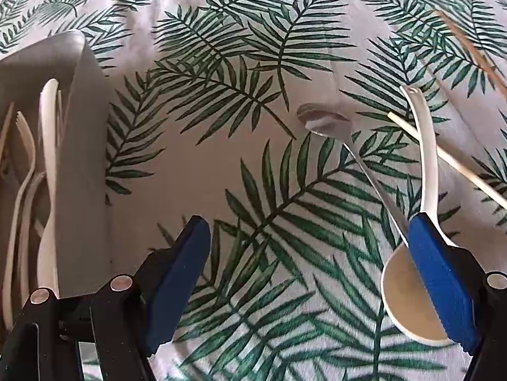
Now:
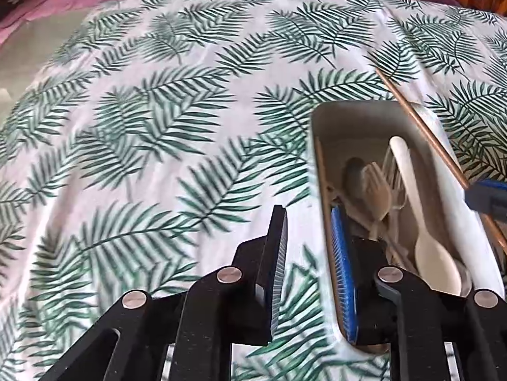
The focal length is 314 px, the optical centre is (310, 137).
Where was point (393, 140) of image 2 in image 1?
[46, 84]
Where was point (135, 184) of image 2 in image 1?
out of view
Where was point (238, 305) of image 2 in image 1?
on the gripper
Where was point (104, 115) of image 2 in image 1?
out of view
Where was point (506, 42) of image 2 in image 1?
out of view
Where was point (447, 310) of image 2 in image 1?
on the gripper
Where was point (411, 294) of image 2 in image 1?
on the gripper
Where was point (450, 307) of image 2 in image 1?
on the gripper
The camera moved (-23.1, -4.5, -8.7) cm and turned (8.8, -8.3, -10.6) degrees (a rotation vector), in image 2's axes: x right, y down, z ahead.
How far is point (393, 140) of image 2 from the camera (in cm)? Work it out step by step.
In image 1: (46, 84)
Lens distortion: too large to triangulate
Depth ≈ 28.0 cm
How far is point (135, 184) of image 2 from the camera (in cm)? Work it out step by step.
In image 1: out of view, so can't triangulate
Depth ≈ 26.5 cm
